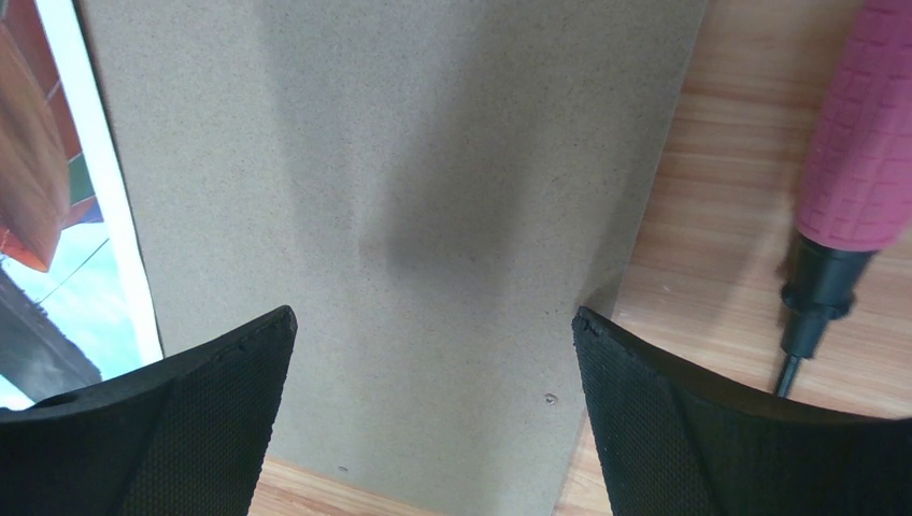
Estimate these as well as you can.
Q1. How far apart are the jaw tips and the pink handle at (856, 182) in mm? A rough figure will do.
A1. about 113 mm

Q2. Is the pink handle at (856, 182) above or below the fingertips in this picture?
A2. above

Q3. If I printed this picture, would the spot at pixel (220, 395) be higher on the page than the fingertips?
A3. no

